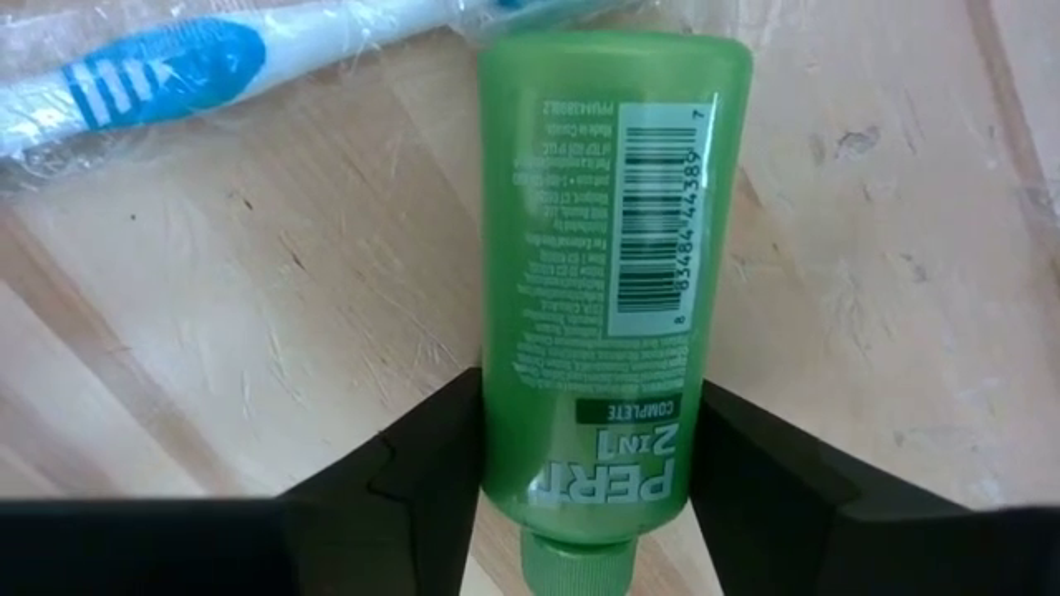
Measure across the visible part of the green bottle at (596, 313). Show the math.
Real size ≈ 3.4 cm
Edges: (487, 313), (709, 313)
Size in the image = 709 - 487 = 222 px
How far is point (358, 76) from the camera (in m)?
0.088
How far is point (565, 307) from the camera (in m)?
0.077
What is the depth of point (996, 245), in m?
0.093
